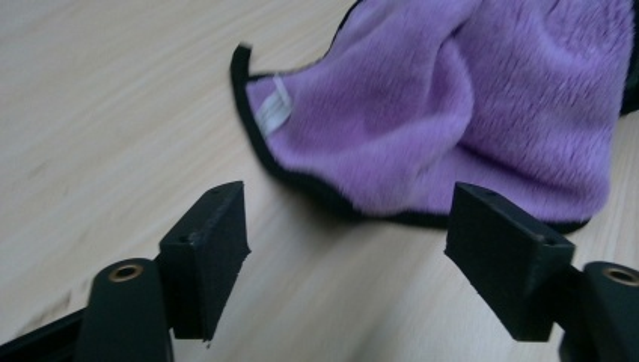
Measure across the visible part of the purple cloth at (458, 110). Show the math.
Real span ≈ 15.0 cm
Edges: (293, 110), (618, 110)
Span in the image = 618 − 293 = 325 px
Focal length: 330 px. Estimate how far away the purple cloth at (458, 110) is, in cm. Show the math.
Depth = focal length × real span ÷ span in the image = 330 × 15.0 ÷ 325 = 15.2 cm
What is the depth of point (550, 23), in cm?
14.0
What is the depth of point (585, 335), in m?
0.062
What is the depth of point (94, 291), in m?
0.061
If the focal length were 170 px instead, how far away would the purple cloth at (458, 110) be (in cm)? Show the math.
Depth = focal length × real span ÷ span in the image = 170 × 15.0 ÷ 325 = 7.8 cm
